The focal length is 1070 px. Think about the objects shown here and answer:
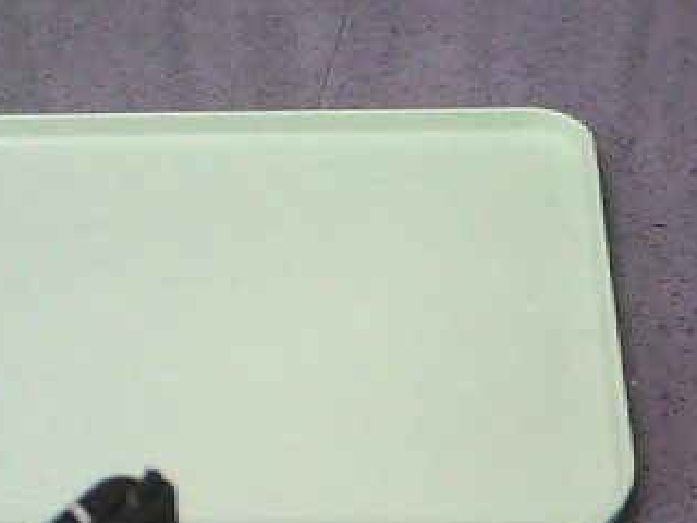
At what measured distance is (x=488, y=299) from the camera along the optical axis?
0.438 m

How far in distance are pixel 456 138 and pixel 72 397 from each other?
22.7 cm

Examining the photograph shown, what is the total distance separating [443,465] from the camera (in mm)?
374

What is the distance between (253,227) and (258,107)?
11.8 cm

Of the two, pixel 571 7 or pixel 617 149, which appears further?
pixel 571 7

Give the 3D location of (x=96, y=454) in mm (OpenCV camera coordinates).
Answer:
(-89, 69, 396)

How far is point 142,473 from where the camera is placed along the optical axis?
1.275ft

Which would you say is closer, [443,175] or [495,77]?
[443,175]

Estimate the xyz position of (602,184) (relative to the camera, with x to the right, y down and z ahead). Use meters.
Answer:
(0.120, -0.037, 0.501)

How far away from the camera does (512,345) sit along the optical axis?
41.6 centimetres

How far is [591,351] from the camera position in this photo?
1.337ft

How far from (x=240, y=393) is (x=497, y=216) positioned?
14.7 cm

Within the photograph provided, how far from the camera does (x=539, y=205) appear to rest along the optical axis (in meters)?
0.486

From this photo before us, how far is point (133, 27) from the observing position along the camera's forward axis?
0.685 meters

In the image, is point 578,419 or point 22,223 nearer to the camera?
point 578,419

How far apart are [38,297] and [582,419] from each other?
23.3 cm

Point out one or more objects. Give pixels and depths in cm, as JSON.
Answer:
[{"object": "tray", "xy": [199, 321], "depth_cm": 44.5}]

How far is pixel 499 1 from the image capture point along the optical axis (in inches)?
26.30
